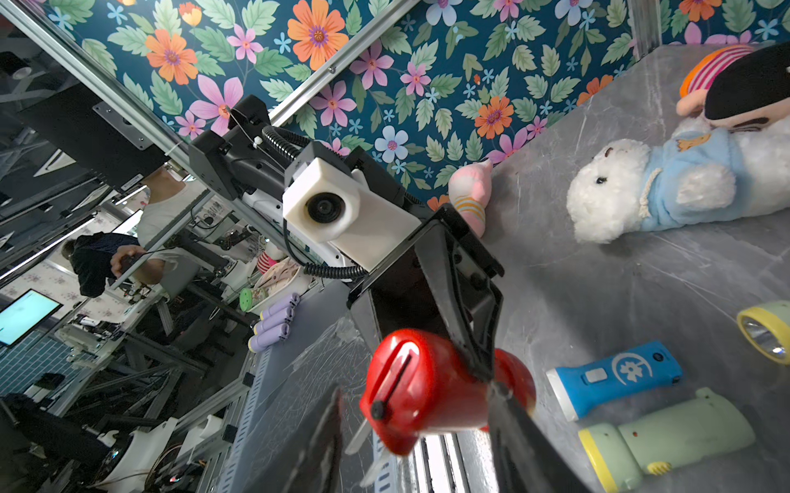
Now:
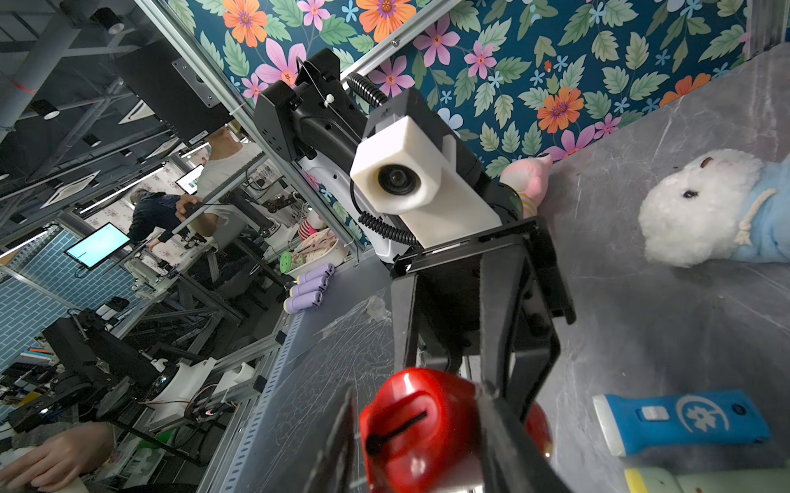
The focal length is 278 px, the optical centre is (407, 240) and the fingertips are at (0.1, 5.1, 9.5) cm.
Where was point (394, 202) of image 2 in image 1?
[327, 229]
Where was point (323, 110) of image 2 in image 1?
[252, 151]
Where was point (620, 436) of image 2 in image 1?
[570, 401]
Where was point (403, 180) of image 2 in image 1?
[330, 208]
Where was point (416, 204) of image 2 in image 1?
[345, 224]
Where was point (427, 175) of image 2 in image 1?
[349, 196]
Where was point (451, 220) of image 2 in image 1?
[381, 234]
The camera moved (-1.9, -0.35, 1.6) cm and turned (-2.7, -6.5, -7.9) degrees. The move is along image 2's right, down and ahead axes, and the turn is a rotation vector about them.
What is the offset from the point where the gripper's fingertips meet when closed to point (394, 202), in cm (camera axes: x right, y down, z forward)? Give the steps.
Match in image 1: (327, 229)
Lens distortion: small
Without the rotation = (327, 229) rotated by (2.7, 6.5, 7.9) degrees = (363, 208)
Disparity in x = 363 - 394 = -31 px
Pixels from centre = 363 - 407 = -44 px
Depth = (focal length * move right - pixels from centre * move ahead) / disparity = (278 * (-1.9) - (-44) * 1.6) / (-31) = (-528.2 - (-70.4)) / (-31) = -457.8 / (-31) = 14.8 cm
Right of the camera = (x - centre x) * depth / focal length = (394 - 407) * 14.8 / 278 = -0.7 cm
Down from the camera = (y - centre y) * depth / focal length = (202 - 240) * 14.8 / 278 = -2.0 cm
Offset = (right, down, depth) - fingertips = (-0.7, -2.0, 14.8) - (0.1, 5.1, 9.5) = (-0.8, -7.1, 5.3) cm
Would the fingertips close on that exact spot? no
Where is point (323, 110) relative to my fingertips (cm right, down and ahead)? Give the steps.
Match in image 1: (252, 151)
Lens distortion: small, but non-square pixels can throw off triangulation
Depth: about 27.8 cm
Right of the camera: about -8.5 cm
Down from the camera: about -12.2 cm
Offset = (right, down, depth) - fingertips = (-8.5, -12.2, 27.8) - (0.1, 5.1, 9.5) = (-8.6, -17.3, 18.3) cm
Would the fingertips close on that exact spot? no
